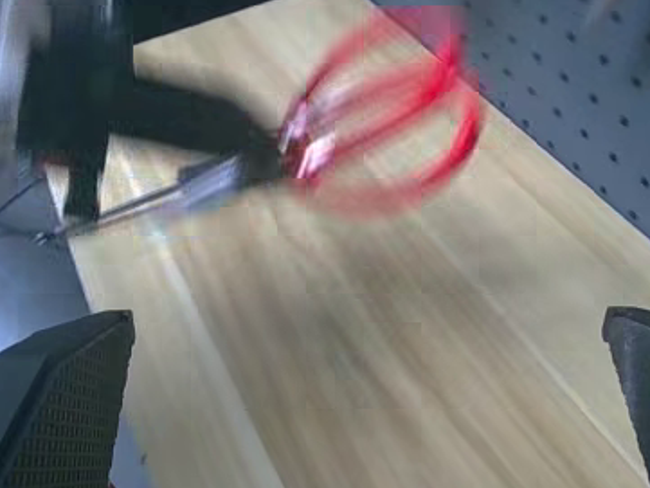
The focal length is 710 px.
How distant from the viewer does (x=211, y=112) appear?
0.274m

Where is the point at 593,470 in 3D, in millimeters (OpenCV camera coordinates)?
(117, 99, 311)

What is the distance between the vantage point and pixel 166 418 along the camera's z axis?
0.343 meters

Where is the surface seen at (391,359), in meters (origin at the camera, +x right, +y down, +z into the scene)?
(0.033, 0.058, 0.356)

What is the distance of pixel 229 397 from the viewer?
34.8 centimetres

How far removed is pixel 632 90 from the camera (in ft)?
1.205

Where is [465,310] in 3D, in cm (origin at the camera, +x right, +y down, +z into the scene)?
(7.3, 3.5, 37.4)

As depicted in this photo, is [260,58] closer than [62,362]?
No

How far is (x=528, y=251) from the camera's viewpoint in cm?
39.8

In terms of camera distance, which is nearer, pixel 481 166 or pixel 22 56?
pixel 22 56

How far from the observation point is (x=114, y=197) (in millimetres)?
457

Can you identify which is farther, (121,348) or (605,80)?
(605,80)

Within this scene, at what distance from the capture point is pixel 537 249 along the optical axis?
39.9 cm

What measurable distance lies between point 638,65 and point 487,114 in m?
0.135

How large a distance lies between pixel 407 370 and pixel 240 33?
349 mm

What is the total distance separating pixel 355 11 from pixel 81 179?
383 mm

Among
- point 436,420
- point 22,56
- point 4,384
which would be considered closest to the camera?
point 4,384

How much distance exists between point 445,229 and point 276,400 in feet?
0.471

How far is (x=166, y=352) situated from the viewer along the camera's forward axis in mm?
369

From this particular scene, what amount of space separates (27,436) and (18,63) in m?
0.195

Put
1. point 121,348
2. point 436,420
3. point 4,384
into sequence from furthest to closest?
point 436,420
point 121,348
point 4,384

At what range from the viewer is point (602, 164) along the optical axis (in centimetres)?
41.0

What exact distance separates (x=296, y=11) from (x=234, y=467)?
41.0cm
